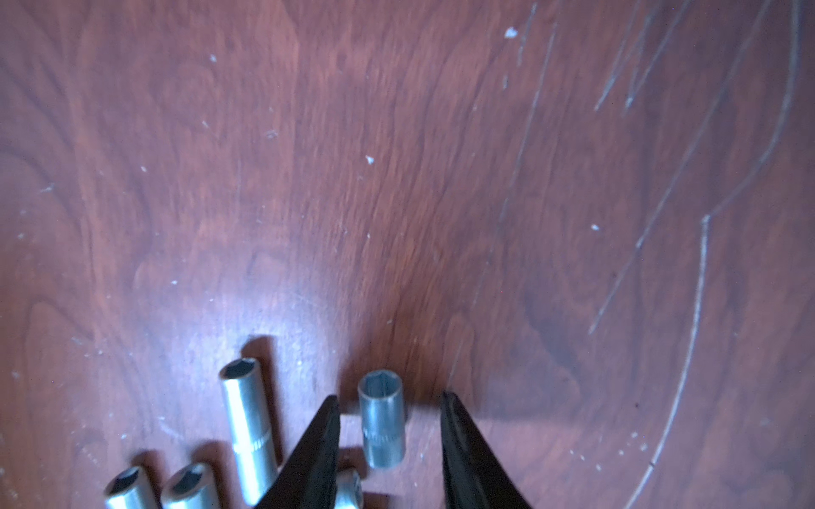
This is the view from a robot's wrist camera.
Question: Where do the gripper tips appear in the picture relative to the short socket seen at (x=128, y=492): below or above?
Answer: above

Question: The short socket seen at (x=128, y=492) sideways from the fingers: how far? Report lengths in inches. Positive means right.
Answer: -3.7

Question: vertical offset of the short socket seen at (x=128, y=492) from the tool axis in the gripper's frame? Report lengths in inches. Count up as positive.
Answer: -1.0

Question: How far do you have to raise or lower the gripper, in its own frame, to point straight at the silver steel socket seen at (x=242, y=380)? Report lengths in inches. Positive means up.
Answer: 0.7

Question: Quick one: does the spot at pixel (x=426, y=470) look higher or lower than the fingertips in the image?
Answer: lower

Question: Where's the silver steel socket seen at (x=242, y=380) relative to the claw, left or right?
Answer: left

